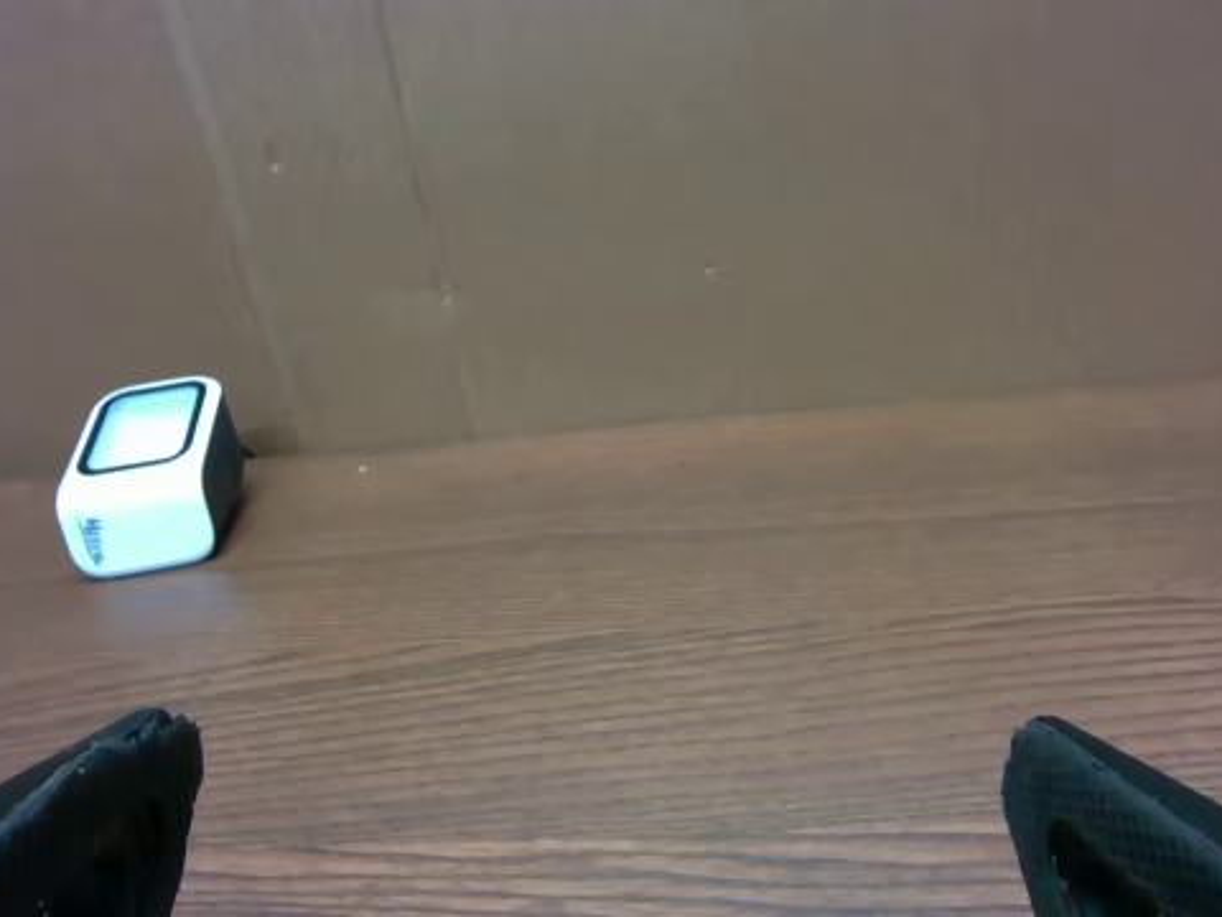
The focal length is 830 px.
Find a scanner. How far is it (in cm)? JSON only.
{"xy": [148, 477], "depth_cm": 51.5}
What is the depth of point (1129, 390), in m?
0.597
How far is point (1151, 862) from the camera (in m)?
0.070
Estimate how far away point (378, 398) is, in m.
0.656
